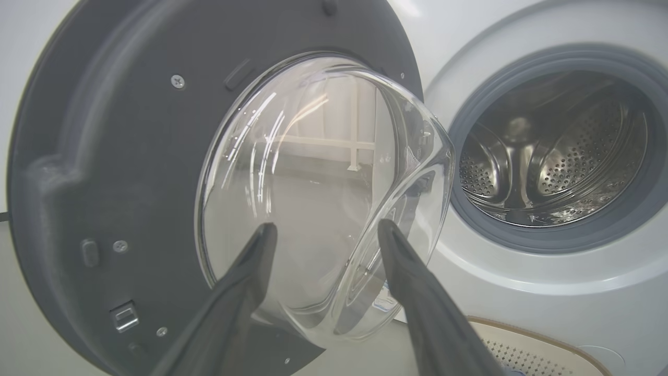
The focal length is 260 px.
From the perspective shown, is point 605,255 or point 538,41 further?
point 605,255

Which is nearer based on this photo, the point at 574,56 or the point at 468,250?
the point at 574,56

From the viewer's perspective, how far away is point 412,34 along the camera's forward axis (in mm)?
407

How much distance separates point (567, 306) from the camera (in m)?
0.47

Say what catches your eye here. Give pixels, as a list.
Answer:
- washing machine door (105, 157)

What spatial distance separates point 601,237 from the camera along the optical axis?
0.42 metres

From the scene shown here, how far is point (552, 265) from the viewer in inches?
18.49

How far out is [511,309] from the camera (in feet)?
1.71

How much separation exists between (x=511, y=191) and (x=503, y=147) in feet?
0.43

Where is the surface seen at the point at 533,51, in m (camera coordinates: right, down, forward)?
(0.291, -0.221, 0.363)

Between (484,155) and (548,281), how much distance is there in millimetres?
383

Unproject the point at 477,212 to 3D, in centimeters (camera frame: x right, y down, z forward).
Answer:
(27.5, 2.2, 49.2)

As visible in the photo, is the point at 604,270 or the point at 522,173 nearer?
the point at 604,270

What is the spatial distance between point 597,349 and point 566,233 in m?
0.26

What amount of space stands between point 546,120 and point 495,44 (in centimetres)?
39.6

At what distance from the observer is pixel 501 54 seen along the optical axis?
1.248 feet

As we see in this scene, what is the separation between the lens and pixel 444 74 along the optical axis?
0.42 meters

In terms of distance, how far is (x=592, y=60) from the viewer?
0.34 m
